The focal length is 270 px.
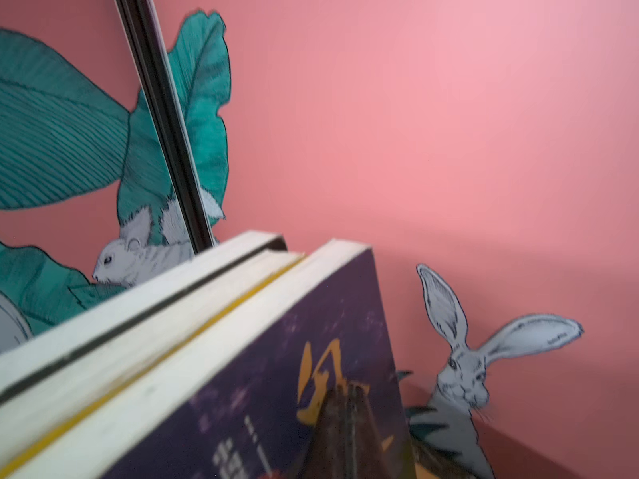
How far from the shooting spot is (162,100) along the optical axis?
1.563ft

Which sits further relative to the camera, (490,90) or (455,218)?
(455,218)

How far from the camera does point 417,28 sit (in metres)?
0.24

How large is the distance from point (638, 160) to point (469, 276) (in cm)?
15.8

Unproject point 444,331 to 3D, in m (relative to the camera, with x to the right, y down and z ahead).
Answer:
(0.162, 0.111, 0.332)

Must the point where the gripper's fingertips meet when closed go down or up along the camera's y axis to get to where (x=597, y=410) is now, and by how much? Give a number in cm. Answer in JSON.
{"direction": "down", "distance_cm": 11.3}

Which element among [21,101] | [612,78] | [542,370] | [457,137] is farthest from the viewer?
[21,101]

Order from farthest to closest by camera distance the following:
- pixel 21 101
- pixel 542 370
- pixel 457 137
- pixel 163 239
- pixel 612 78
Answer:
pixel 163 239, pixel 21 101, pixel 542 370, pixel 457 137, pixel 612 78

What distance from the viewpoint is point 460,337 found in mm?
321

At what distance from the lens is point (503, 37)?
208 mm

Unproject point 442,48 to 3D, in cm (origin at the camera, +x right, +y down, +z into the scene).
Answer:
(11.0, -15.8, 23.5)

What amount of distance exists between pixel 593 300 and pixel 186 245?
647 millimetres

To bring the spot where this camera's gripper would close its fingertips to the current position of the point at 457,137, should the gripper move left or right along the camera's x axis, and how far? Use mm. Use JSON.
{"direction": "right", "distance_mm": 127}

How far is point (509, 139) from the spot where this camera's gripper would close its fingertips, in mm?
250

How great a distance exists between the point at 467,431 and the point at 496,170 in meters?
0.34

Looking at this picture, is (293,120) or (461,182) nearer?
(461,182)

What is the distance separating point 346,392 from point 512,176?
24.7 centimetres

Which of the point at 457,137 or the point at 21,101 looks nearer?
the point at 457,137

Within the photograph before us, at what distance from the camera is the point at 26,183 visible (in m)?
0.40

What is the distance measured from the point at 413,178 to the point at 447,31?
12.3cm

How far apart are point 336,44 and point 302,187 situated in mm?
167

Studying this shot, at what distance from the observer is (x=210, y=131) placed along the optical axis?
0.47 m

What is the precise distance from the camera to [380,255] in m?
0.35

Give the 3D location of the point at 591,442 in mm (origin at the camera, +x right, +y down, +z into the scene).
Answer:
(300, 209, 265)

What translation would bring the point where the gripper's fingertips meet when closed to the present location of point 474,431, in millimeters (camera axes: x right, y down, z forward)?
(213, 201, 262)

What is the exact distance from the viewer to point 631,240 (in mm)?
198

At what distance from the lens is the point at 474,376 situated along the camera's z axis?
327mm
